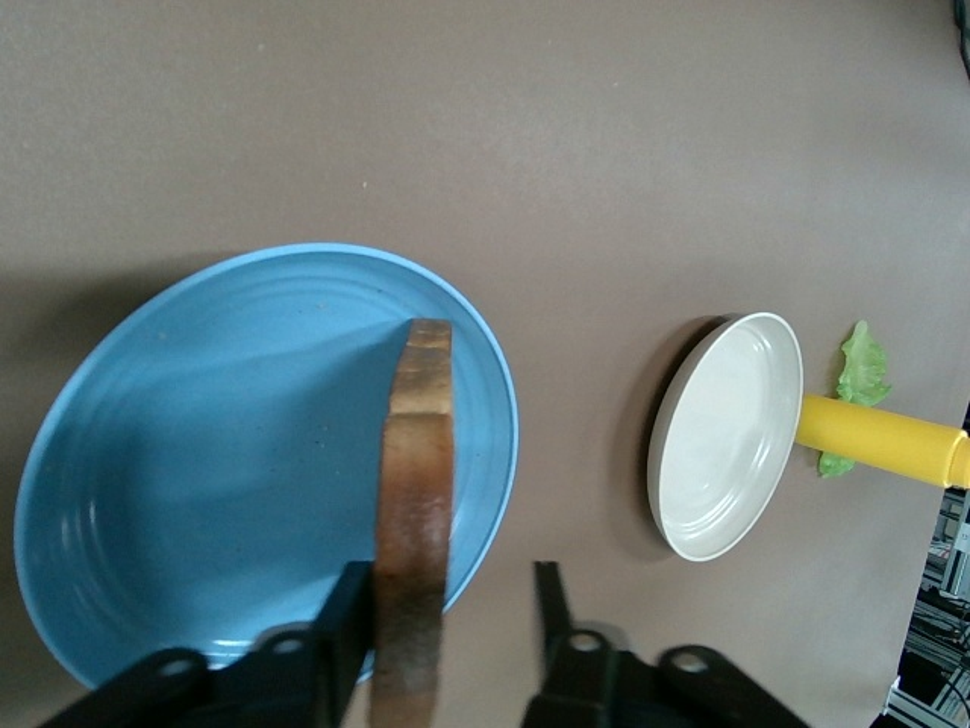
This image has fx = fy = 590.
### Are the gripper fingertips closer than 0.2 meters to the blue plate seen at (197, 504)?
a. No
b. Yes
b. Yes

